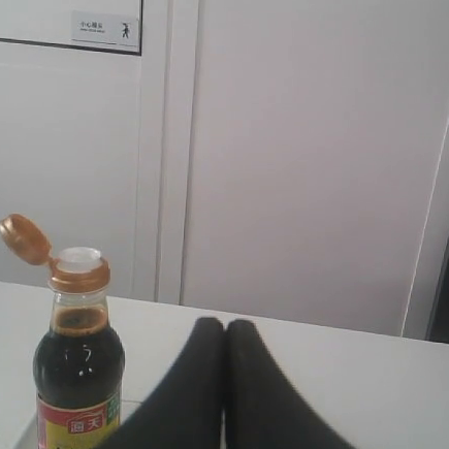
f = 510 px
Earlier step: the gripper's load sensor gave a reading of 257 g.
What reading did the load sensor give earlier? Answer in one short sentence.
The load sensor read 257 g.
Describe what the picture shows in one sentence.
A bottle of dark liquid with its flip-top lid open stands near a white surface, with dark gripper fingers in the foreground and pale wall panels behind.
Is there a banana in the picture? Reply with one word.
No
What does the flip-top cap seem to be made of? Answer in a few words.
Orange-brown plastic
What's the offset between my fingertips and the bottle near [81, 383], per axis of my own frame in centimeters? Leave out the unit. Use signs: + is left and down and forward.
(9.9, 16.2, 19.9)
